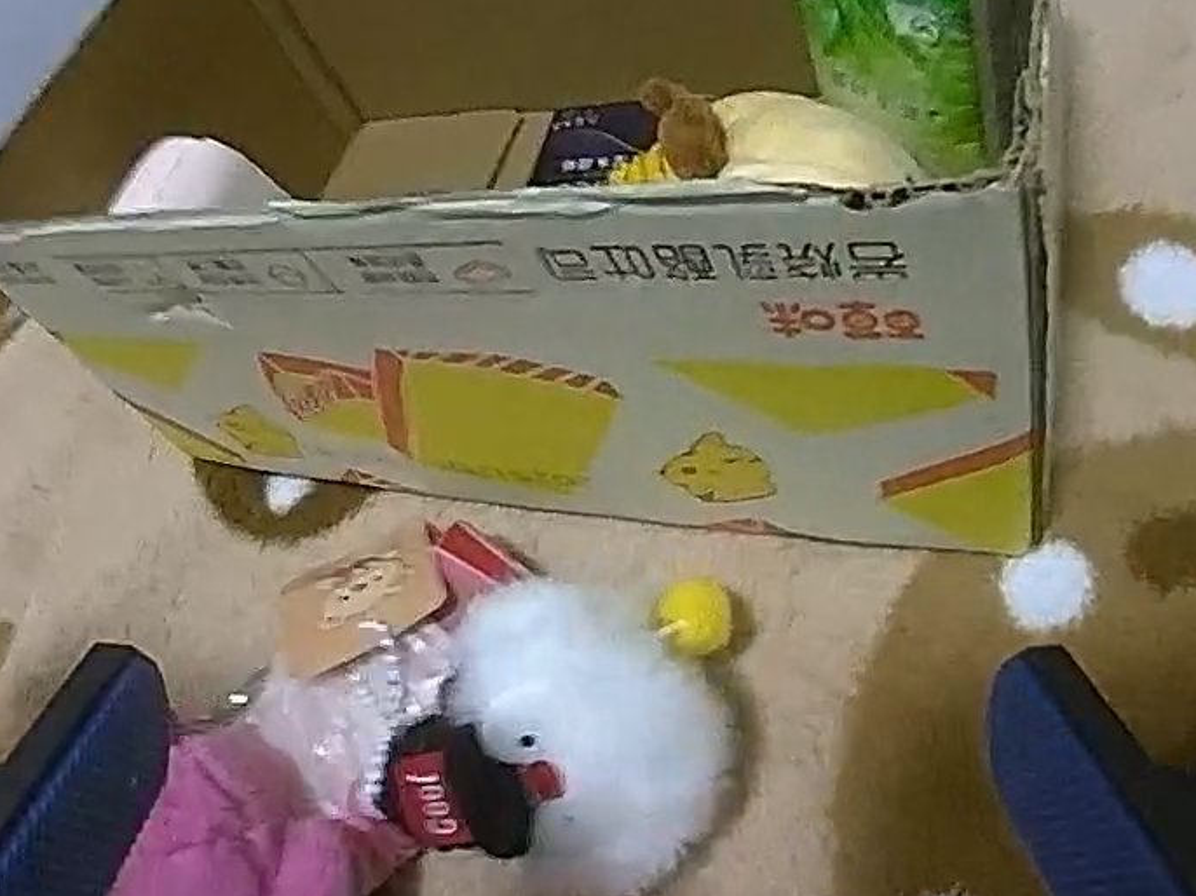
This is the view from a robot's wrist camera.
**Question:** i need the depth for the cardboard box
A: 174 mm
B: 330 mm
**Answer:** B

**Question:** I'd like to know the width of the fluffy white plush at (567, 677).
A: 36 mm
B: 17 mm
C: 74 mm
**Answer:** A

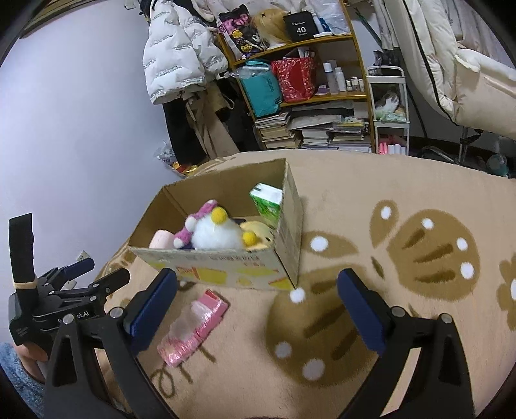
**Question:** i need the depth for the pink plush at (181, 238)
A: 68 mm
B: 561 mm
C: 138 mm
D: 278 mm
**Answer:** D

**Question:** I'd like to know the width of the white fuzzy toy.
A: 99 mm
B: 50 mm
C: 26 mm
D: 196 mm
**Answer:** B

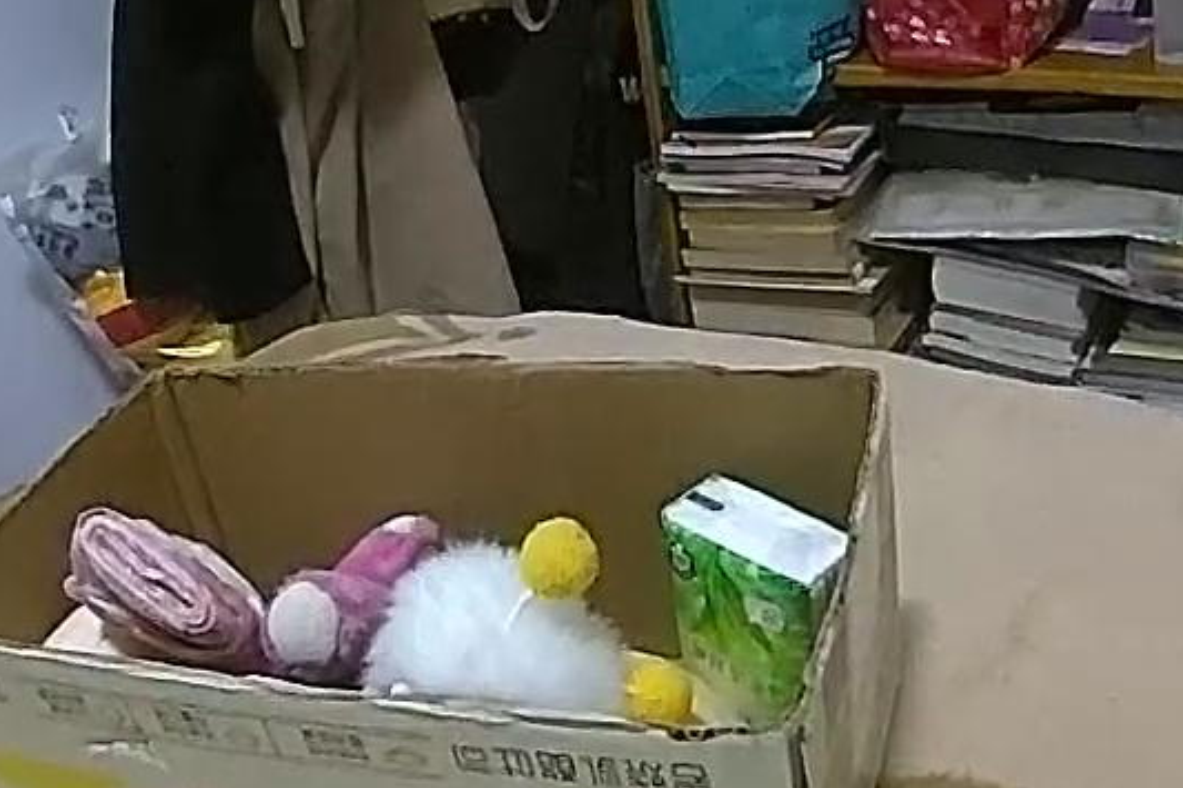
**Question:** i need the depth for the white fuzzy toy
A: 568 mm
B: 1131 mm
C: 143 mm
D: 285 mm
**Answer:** D

